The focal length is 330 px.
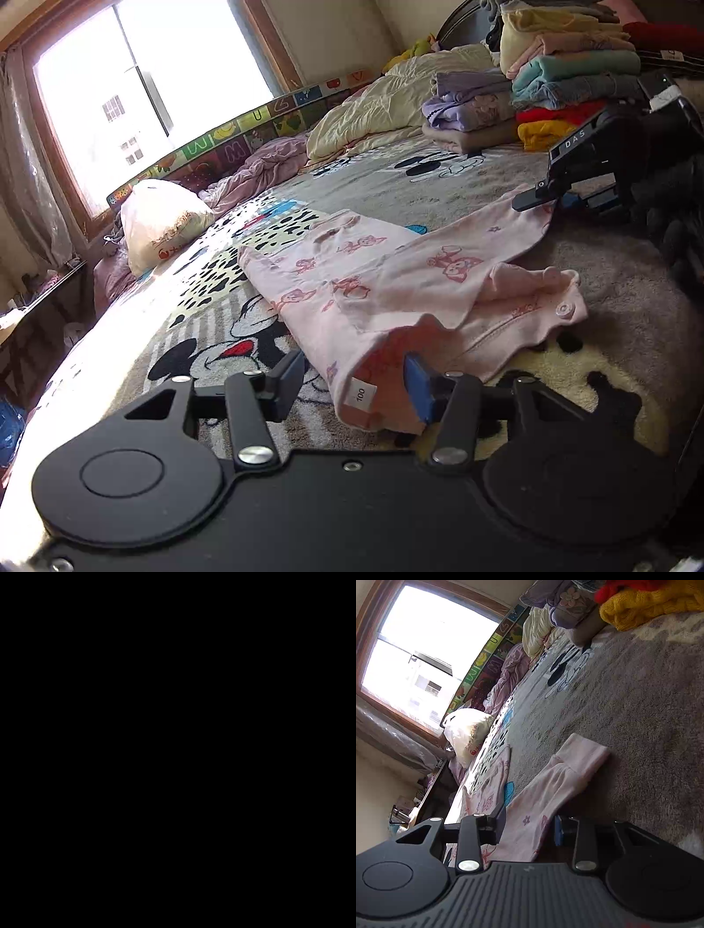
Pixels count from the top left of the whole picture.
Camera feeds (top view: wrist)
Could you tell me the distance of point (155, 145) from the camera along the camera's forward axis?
1485 millimetres

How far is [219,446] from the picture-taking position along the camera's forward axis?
0.184 metres

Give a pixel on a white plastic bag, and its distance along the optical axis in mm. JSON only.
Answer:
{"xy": [163, 220], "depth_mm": 1022}

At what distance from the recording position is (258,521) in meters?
0.043

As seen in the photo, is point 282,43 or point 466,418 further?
point 282,43

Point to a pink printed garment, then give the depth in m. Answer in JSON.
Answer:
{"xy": [396, 282], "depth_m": 0.239}

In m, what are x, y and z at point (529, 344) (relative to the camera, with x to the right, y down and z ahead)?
(0.098, 0.033, 0.161)

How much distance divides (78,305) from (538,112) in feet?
7.271

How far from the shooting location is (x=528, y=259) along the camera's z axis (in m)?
0.229

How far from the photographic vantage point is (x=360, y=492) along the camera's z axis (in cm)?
5.1

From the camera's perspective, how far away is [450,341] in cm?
17.8

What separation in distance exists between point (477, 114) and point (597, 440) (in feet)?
1.919

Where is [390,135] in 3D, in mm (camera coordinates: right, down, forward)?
(121, -488, 1000)

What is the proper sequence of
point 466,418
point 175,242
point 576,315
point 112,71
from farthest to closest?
point 112,71 > point 175,242 > point 576,315 > point 466,418

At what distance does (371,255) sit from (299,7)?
2.004 metres

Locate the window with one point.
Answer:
(145, 89)

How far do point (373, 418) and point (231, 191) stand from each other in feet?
4.345

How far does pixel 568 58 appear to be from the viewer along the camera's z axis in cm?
29.2

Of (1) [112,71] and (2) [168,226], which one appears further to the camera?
(1) [112,71]

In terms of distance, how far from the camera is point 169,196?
107.0 centimetres
